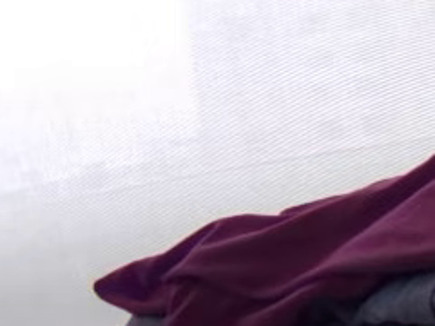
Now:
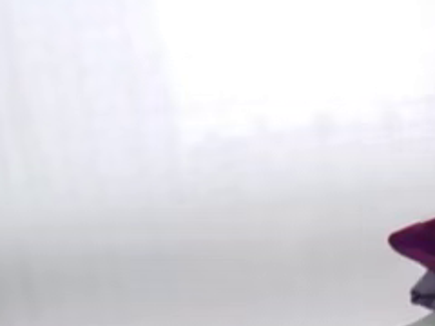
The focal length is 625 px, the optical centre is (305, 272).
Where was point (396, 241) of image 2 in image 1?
[100, 289]
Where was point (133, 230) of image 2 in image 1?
out of view
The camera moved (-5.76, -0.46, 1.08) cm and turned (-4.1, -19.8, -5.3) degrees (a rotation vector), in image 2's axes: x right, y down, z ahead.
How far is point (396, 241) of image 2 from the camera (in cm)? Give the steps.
In image 1: (100, 289)
Lens distortion: too large to triangulate
Estimated depth ≈ 46.3 cm
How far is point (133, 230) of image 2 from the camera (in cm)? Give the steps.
In image 1: out of view, so can't triangulate
Estimated depth ≈ 71.2 cm
